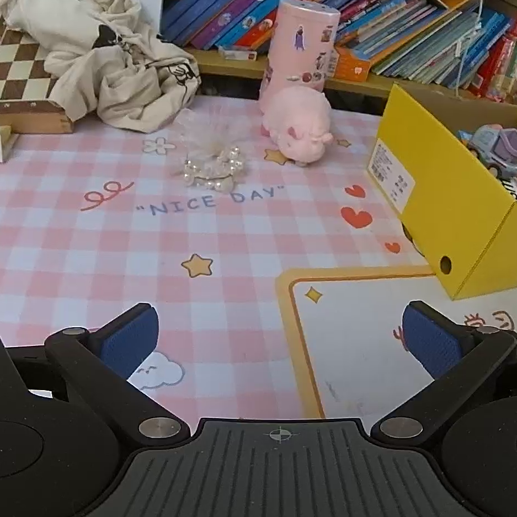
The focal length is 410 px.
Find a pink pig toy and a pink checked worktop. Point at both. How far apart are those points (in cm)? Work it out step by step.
Pink pig toy: pixel (300, 125), depth ~ 45.6 cm
Pink checked worktop: pixel (22, 246), depth ~ 30.7 cm
Offset across the image ~ 27.7 cm
Depth offset = 45.6 - 30.7 = 14.9 cm
Total distance = sqrt(offset across the image**2 + depth offset**2) = sqrt(27.7**2 + 14.9**2) = 31.5 cm
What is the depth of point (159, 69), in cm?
52.1
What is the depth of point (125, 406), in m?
0.064
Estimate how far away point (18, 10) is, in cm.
36.0
